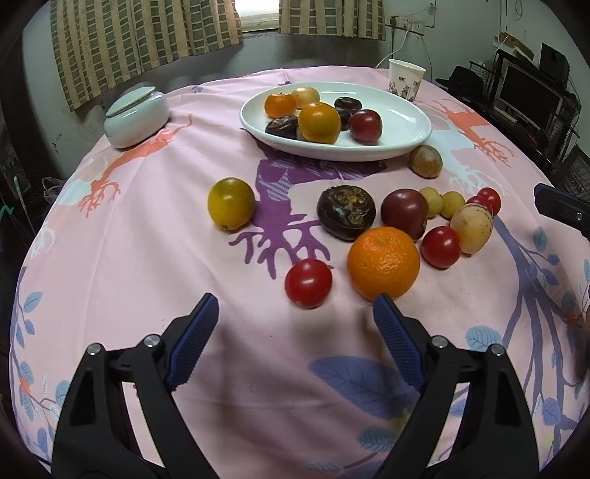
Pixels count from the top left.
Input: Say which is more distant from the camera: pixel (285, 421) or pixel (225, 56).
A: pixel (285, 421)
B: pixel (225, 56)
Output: B
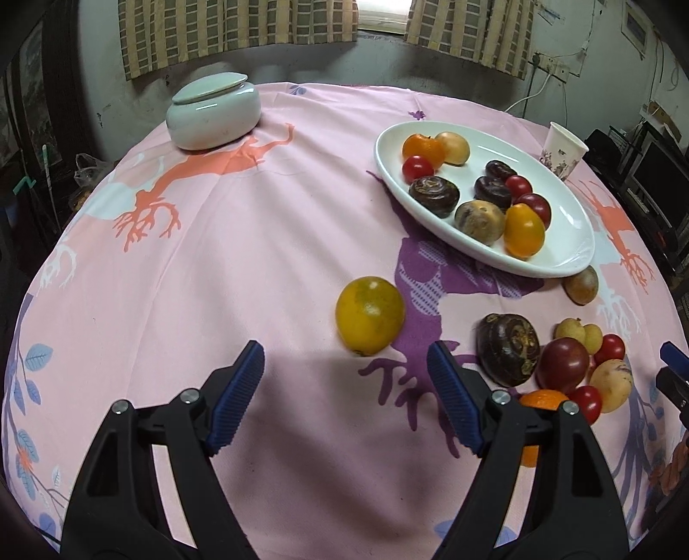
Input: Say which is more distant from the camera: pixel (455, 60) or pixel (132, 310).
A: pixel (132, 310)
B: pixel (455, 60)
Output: B
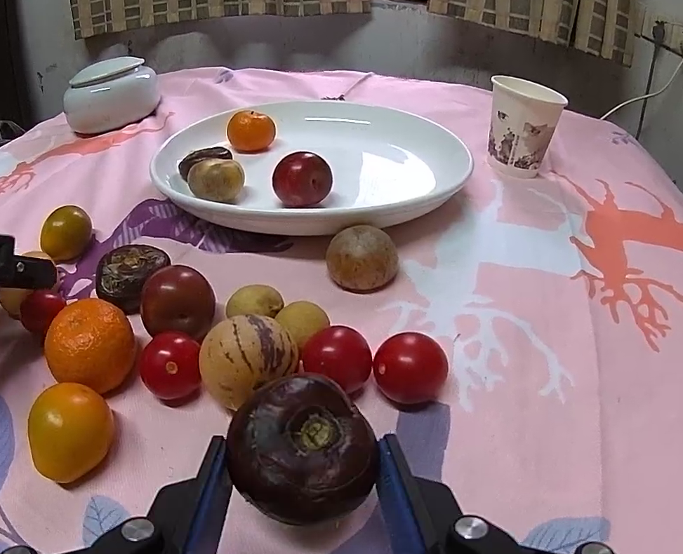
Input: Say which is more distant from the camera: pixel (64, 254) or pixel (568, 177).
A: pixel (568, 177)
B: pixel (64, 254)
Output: A
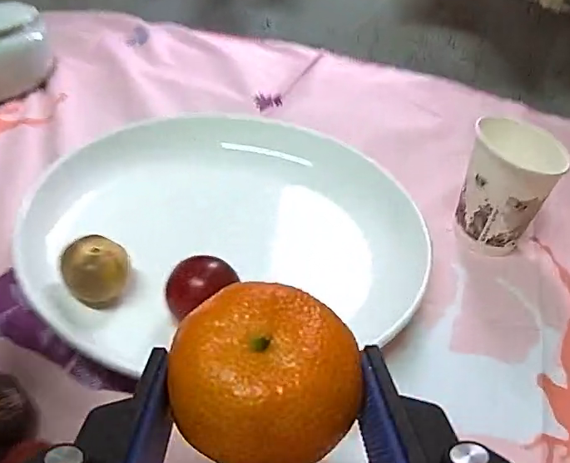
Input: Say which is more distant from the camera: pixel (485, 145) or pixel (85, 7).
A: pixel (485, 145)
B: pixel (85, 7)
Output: B
